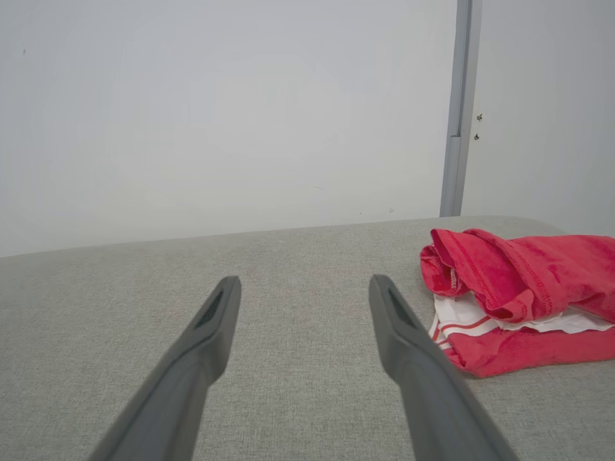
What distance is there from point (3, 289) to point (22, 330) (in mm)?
172

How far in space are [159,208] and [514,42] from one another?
78.2 cm

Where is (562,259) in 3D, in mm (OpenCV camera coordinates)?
(206, 24, 258)

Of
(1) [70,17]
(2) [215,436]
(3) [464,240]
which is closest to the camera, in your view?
(2) [215,436]

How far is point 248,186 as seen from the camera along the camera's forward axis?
2.188 feet

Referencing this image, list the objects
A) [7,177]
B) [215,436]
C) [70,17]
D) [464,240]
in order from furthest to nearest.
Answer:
[7,177], [70,17], [464,240], [215,436]

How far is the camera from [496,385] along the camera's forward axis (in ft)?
0.72

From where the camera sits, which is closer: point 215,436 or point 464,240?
point 215,436

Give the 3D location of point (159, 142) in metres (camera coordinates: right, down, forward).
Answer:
(-0.299, -0.177, 0.624)

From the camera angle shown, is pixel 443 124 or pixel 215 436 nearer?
pixel 215 436

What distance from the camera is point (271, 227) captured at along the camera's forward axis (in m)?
0.71

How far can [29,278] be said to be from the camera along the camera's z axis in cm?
44.8

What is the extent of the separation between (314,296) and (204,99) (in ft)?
1.51

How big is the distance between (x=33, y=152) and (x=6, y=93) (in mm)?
119

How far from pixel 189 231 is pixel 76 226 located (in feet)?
0.88

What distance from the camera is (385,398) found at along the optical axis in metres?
0.22

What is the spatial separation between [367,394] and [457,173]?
1.896 ft

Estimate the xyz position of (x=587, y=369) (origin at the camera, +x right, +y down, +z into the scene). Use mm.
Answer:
(199, 98, 222)

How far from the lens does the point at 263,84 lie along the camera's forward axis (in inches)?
22.78

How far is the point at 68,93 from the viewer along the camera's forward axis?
57.6 centimetres

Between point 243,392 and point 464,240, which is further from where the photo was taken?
point 464,240

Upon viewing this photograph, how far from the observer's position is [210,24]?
1.745ft

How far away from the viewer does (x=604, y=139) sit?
67.2 centimetres
